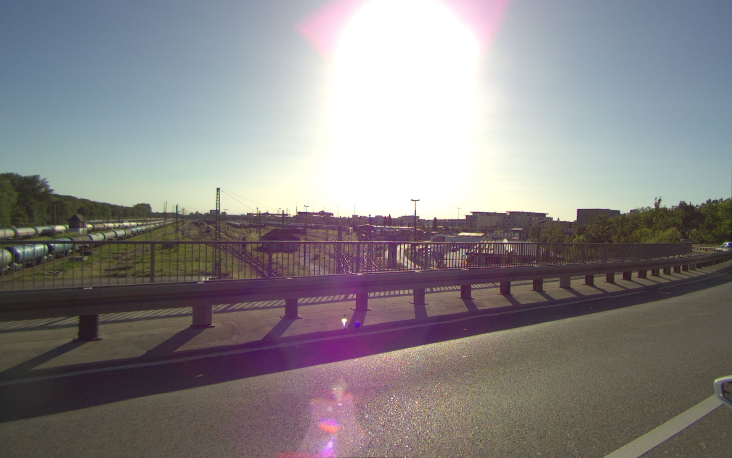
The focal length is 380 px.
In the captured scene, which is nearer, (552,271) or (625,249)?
(552,271)

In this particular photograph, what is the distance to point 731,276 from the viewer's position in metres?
14.6

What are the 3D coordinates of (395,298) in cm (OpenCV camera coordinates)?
(53, 128, 753)

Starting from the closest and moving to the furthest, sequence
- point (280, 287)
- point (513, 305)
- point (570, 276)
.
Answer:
point (280, 287) < point (513, 305) < point (570, 276)

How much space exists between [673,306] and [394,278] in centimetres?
631

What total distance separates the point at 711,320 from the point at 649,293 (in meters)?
3.54

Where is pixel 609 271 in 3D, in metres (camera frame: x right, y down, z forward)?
(7.60, 1.20, 11.88)

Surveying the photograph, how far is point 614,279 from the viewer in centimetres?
1195

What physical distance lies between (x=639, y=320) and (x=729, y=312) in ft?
8.60

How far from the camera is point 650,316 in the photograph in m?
7.07

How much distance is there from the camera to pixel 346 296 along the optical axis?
24.9 ft

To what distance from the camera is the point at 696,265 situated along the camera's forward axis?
17985 mm

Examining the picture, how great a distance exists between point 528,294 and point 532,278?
1059mm

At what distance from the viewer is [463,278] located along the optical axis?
775 cm

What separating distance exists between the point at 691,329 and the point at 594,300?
105 inches

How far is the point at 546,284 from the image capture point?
10.1m

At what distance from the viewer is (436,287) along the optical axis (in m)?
8.96

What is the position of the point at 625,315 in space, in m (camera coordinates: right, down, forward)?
(4.90, 1.54, 7.15)

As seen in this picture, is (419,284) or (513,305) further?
(513,305)

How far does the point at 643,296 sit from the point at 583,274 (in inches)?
69.3

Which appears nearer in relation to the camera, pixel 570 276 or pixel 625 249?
pixel 570 276

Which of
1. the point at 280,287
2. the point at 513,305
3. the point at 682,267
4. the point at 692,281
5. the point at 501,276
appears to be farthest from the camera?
the point at 682,267

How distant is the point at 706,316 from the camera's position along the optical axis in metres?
7.10
